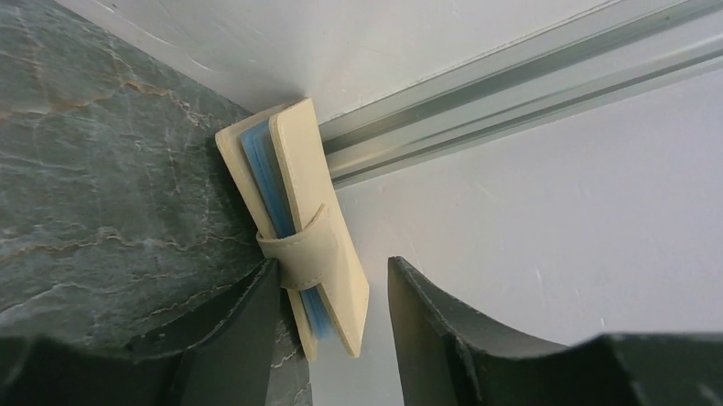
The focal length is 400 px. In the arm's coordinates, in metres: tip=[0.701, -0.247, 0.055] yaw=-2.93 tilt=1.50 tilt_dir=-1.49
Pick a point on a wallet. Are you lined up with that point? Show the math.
Wallet: at (303, 228)
Where the gripper would land if it went straight down: (324, 266)
Error right in the picture ≈ -0.015 m
Error up in the picture ≈ 0.009 m
Picture right, in the arm's axes = (cos(yaw), sin(yaw)) = (cos(-2.93), sin(-2.93)) = (-0.978, -0.210)
Picture up, in the arm's axes = (-sin(yaw), cos(yaw)) = (0.210, -0.978)
Move = error right × picture right + error up × picture up = -0.015 × (-0.978, -0.210) + 0.009 × (0.210, -0.978) = (0.017, -0.006) m
Goal = tip + move = (0.701, -0.247) + (0.017, -0.006) = (0.718, -0.253) m
Distance to move = √(0.017² + (-0.006)²) = 0.018 m
Lined up (within 0.02 m)? 0.018 < 0.02, so yes
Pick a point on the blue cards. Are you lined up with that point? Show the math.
Blue cards: at (260, 163)
Where the gripper would land if it went straight down: (324, 266)
Error right in the picture ≈ -0.036 m
Error up in the picture ≈ 0.027 m
Picture right, in the arm's axes = (cos(yaw), sin(yaw)) = (cos(-2.93), sin(-2.93)) = (-0.978, -0.210)
Picture up, in the arm's axes = (-sin(yaw), cos(yaw)) = (0.210, -0.978)
Move = error right × picture right + error up × picture up = -0.036 × (-0.978, -0.210) + 0.027 × (0.210, -0.978) = (0.041, -0.019) m
Goal = tip + move = (0.701, -0.247) + (0.041, -0.019) = (0.742, -0.266) m
Distance to move = √(0.041² + (-0.019)²) = 0.045 m
Lined up (within 0.02 m)? 0.045 ≥ 0.02, so no
